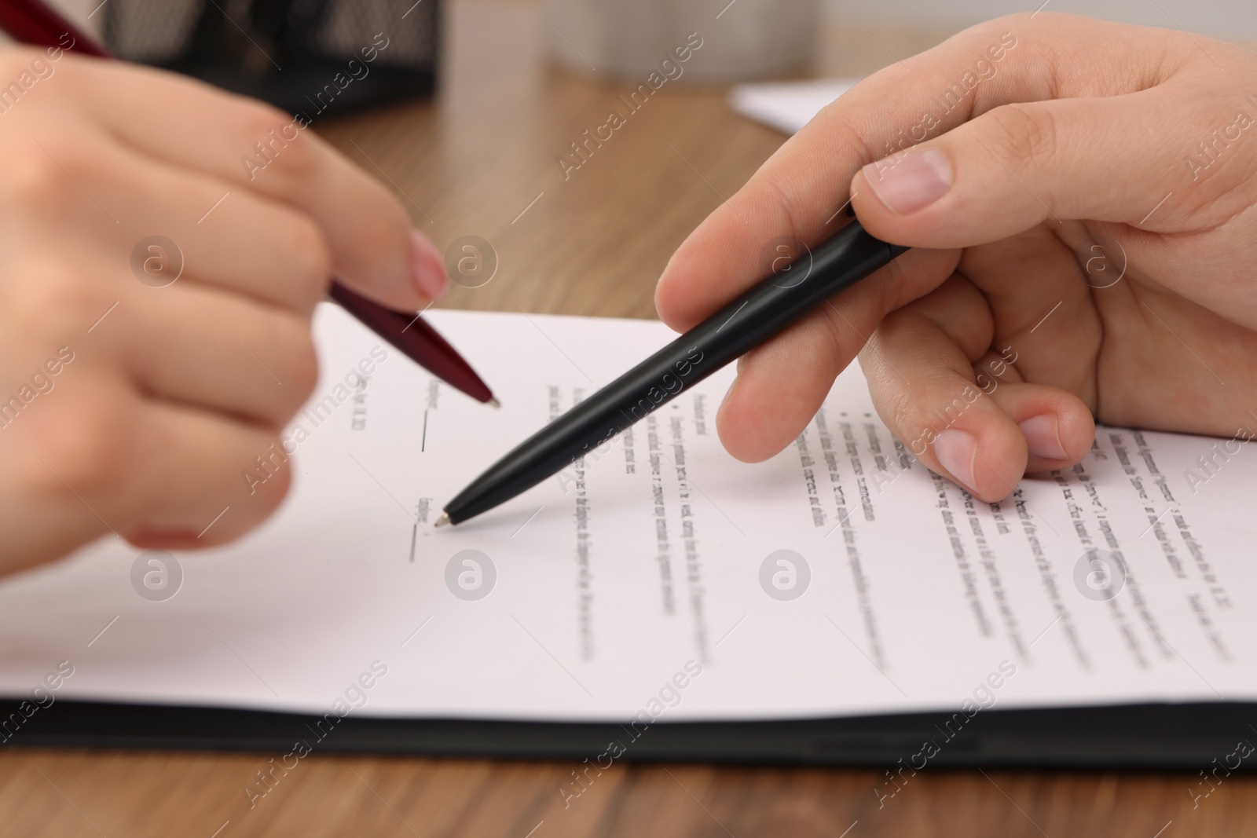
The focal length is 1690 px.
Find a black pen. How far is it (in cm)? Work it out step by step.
Location: (678, 368)
Opposite edges: (437, 523), (877, 240)
Size in pixels = √((877 - 437)² + (523 - 240)²) = 523 px
Real size ≈ 9.3 cm
Depth = focal length × real size / size in pixels = 1690 × 9.3 / 523 = 30.1 cm
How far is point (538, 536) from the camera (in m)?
0.283
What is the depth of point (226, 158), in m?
0.246
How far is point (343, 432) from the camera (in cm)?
31.0
